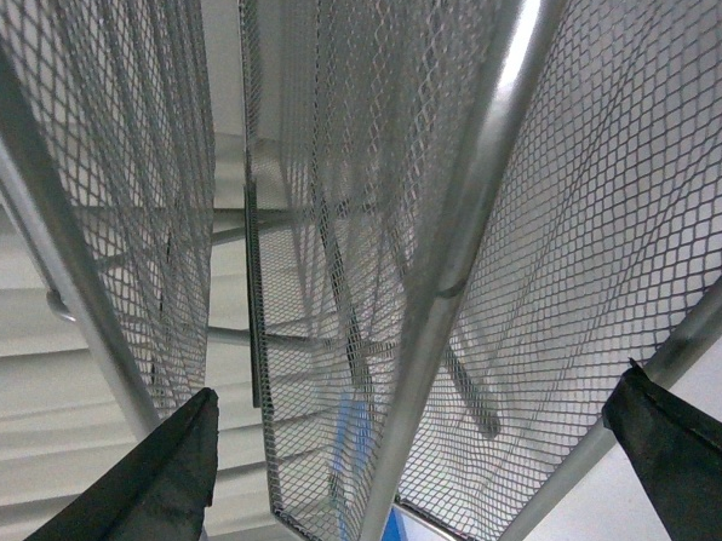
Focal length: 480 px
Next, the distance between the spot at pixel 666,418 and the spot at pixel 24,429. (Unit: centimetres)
65.2

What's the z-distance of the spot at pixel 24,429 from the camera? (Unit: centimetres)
54.0

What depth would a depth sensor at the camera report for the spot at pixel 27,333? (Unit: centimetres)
46.0

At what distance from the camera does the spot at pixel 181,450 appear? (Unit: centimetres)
8.0

